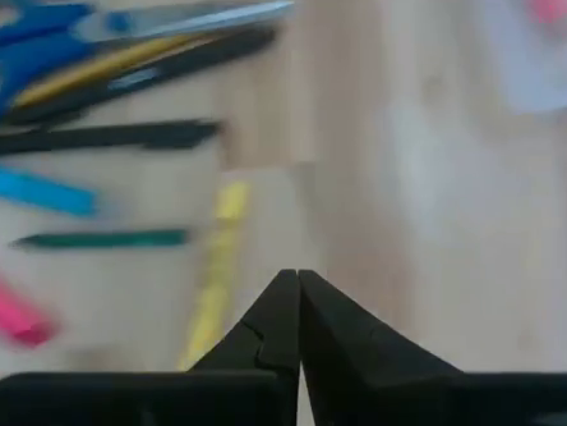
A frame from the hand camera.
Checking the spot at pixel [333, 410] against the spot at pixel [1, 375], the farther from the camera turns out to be the spot at pixel [1, 375].
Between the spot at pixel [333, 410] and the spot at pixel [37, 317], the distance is 0.183 m.
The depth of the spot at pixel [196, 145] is 0.197 m.
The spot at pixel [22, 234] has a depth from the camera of 0.202 m.
